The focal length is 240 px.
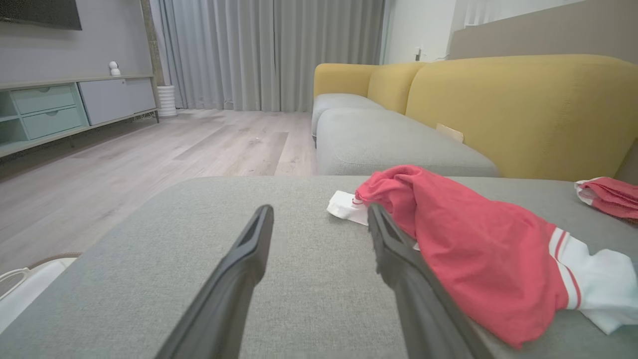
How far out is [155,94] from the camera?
2638 millimetres

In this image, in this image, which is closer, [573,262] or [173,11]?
[573,262]

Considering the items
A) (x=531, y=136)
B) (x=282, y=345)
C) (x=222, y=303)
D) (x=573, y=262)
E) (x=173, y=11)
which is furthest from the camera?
(x=173, y=11)

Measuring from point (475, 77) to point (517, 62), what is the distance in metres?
0.178

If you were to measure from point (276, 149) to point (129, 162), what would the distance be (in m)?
1.015

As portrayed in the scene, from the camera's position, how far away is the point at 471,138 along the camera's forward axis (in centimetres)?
98.2

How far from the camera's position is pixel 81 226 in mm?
956

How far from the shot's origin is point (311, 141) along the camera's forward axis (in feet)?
7.321

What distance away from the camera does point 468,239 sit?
24.1 centimetres

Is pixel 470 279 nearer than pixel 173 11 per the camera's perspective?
Yes

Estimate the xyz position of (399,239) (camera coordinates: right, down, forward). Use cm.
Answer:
(2.8, 1.7, 8.4)

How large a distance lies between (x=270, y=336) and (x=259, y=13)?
4036mm

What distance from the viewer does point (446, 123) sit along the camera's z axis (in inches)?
46.30

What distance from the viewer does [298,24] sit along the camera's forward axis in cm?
333.7

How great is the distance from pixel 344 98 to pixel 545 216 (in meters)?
2.100

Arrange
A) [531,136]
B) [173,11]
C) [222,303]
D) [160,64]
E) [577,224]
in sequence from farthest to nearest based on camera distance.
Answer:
[173,11] > [160,64] > [531,136] > [577,224] > [222,303]

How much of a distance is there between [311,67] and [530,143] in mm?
3419

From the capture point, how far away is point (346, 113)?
1.372m

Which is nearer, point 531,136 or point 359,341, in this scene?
point 359,341

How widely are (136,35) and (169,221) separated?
11.888 ft

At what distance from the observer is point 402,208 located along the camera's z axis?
30.1 centimetres

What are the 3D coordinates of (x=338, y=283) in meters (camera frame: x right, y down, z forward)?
(0.021, 0.100, 0.260)

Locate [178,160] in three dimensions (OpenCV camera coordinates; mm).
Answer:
(-971, -205, 1662)
